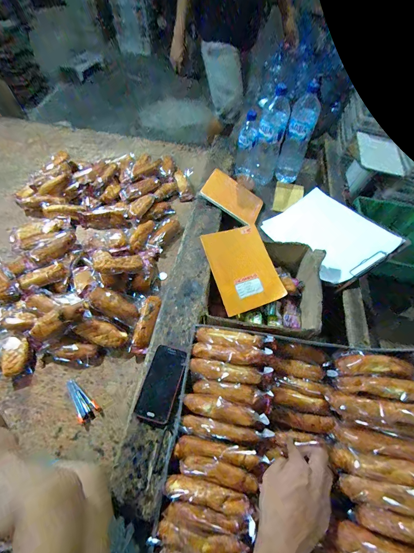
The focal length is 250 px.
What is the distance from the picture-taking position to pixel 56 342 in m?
0.598

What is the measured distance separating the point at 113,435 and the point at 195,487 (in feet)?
0.757

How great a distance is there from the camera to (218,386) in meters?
0.450

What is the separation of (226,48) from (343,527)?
1.853 metres

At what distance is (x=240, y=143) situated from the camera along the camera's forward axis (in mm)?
928

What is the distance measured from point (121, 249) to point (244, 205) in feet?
1.473

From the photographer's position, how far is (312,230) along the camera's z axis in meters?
0.894

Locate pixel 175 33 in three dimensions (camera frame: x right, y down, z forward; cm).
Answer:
(-17.2, -131.0, 133.4)

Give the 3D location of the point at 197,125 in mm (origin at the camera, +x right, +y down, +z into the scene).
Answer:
(-83, -1353, 2217)

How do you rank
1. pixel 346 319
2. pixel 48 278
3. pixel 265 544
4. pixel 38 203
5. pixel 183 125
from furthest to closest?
pixel 183 125, pixel 38 203, pixel 48 278, pixel 346 319, pixel 265 544

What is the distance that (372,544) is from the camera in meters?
0.314

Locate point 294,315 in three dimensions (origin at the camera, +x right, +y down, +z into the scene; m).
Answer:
(0.219, 0.097, 0.623)

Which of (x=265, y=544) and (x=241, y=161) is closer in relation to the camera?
(x=265, y=544)

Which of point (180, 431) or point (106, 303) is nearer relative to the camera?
point (180, 431)

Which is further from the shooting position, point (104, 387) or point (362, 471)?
point (104, 387)

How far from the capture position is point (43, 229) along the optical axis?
2.614 ft

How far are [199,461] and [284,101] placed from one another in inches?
39.29

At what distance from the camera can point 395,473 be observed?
345 millimetres

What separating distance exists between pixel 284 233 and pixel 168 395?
660 millimetres

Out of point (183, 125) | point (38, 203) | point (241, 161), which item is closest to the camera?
point (38, 203)

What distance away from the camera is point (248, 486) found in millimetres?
388

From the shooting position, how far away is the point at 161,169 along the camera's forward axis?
3.160 feet

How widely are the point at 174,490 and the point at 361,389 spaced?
0.334 metres
